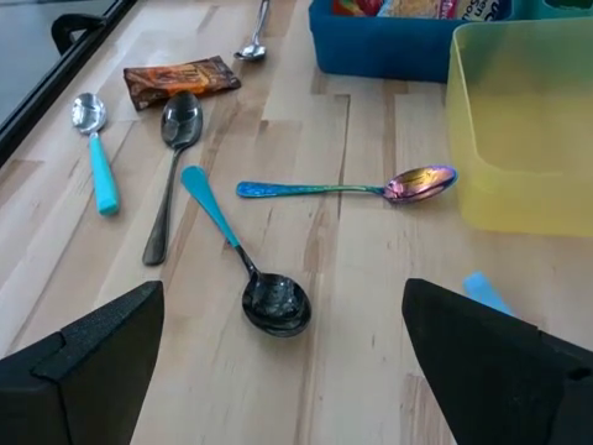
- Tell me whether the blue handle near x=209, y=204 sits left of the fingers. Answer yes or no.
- Yes.
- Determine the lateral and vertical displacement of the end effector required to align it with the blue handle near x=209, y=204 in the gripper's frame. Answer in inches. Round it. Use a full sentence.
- In the end effector's frame, pointing the fingers straight at the blue handle near x=209, y=204 calls for a shift of 2 in left and 2 in down.
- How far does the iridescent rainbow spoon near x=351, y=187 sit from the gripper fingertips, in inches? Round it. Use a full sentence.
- The gap between the jaw tips and the iridescent rainbow spoon near x=351, y=187 is about 10 in.
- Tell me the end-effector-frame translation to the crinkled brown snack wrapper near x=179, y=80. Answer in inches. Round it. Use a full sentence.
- In the end effector's own frame, reaching the crinkled brown snack wrapper near x=179, y=80 takes a move of 4 in left, 2 in up and 15 in forward.
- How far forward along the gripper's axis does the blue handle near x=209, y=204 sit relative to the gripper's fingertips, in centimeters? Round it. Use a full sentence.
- The along-axis distance from the fingertips to the blue handle near x=209, y=204 works out to 23 cm.
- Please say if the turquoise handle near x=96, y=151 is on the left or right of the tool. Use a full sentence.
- Aligning the TCP with the turquoise handle near x=96, y=151 requires a shift to the left.
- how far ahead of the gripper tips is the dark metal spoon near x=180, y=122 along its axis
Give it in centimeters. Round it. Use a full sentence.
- The dark metal spoon near x=180, y=122 lies ahead of the gripper tips, along the gripper axis, by 31 cm.
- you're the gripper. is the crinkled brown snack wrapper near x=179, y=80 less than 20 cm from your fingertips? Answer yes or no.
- No.
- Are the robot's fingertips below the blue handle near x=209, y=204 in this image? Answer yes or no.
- Yes.
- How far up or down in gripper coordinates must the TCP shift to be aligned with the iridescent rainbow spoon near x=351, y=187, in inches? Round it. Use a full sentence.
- The up/down offset of the iridescent rainbow spoon near x=351, y=187 from the tool axis, in the end effector's frame, is 1 in down.
